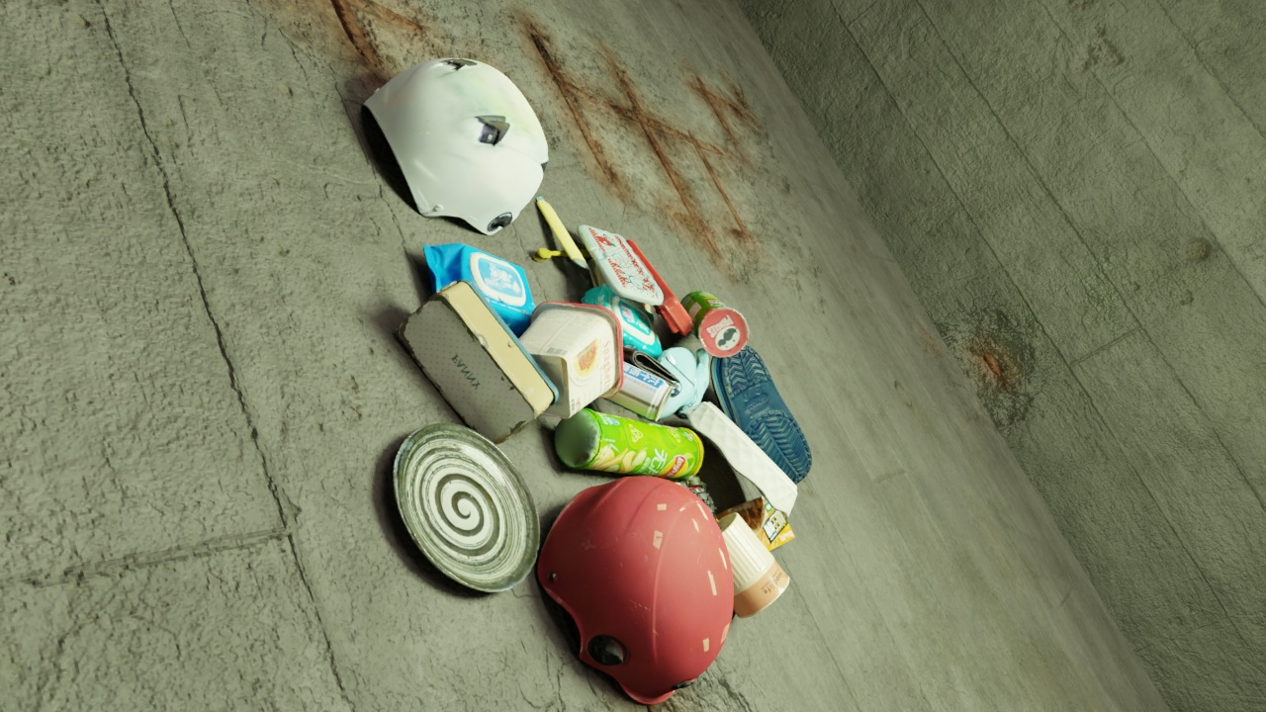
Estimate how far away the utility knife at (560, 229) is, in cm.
131.6
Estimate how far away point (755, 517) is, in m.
1.282
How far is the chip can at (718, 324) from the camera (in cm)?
138.4
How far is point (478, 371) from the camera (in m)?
0.935
